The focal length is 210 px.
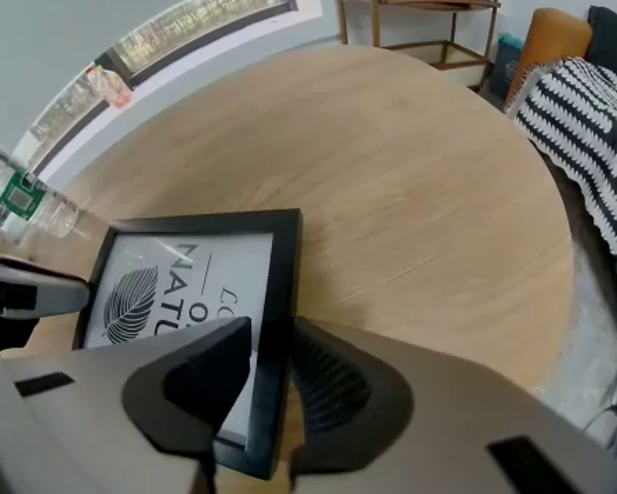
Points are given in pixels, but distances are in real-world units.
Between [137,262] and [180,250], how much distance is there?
0.042 m

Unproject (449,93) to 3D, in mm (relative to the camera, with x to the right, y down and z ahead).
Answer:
(166, -161, 180)

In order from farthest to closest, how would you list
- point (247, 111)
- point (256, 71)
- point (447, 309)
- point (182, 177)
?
point (256, 71), point (247, 111), point (182, 177), point (447, 309)

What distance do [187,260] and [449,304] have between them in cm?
16.3

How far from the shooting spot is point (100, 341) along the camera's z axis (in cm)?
11.9

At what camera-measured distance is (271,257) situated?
12.0cm

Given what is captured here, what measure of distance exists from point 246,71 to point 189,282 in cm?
35.7

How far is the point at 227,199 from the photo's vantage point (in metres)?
0.169

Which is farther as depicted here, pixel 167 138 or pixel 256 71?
pixel 256 71

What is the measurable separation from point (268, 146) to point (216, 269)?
13.0 cm

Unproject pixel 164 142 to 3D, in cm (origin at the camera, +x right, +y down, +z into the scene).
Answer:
(-20.1, -14.5, 22.8)

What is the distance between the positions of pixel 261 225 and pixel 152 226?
108 mm

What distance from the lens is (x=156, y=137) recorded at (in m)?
0.241

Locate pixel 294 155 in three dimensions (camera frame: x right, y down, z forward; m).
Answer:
(-0.011, -0.081, 0.175)

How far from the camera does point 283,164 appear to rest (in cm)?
17.3

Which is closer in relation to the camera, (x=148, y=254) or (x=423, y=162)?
(x=148, y=254)

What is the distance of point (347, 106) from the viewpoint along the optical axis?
191mm

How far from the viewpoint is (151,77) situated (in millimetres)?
679

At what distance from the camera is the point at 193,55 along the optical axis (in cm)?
65.7

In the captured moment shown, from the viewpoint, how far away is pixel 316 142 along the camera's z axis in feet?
0.580

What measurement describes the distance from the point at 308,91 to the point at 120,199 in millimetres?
282

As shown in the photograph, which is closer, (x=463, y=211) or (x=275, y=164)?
(x=463, y=211)

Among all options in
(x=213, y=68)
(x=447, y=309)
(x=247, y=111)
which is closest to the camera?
(x=447, y=309)
